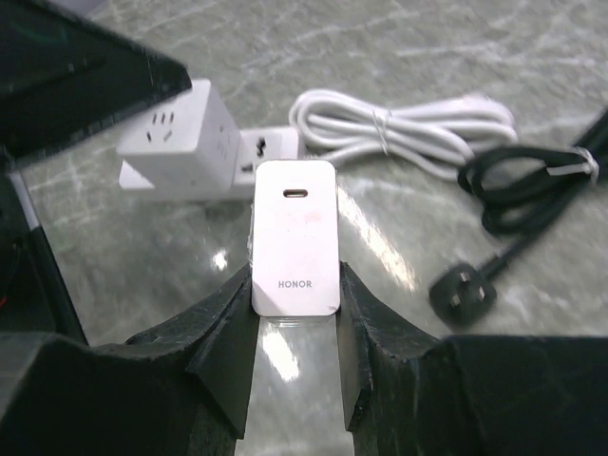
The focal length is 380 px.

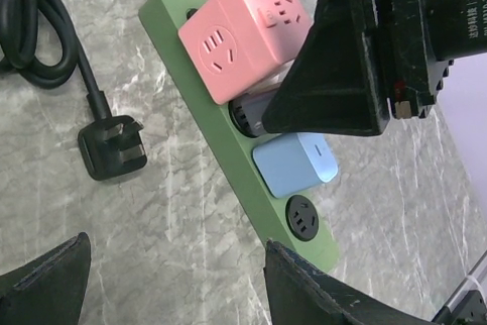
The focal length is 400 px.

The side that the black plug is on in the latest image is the left.
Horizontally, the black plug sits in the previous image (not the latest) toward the right.
